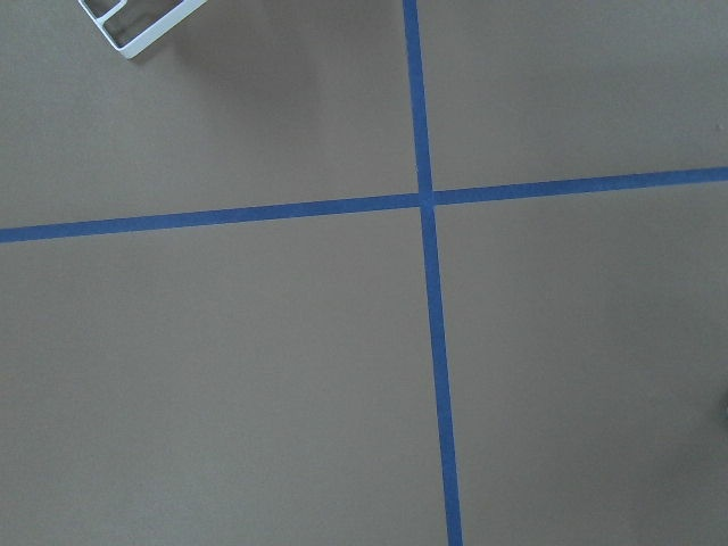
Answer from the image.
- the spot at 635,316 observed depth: 36.5 centimetres
